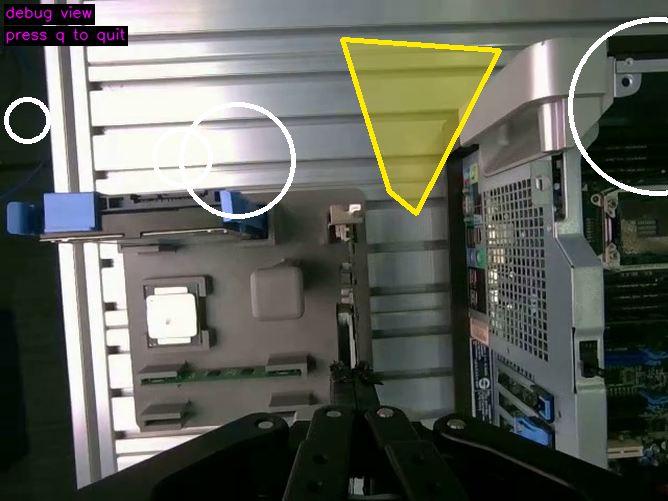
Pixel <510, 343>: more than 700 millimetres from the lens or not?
no
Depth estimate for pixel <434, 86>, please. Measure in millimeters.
378 millimetres
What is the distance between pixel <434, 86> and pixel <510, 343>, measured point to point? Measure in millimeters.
238 millimetres
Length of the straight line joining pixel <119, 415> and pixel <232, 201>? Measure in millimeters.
282 millimetres
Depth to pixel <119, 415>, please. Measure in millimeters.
377 millimetres
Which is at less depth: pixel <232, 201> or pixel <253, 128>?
pixel <232, 201>
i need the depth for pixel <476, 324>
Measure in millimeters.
354 millimetres
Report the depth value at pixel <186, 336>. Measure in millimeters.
356 millimetres
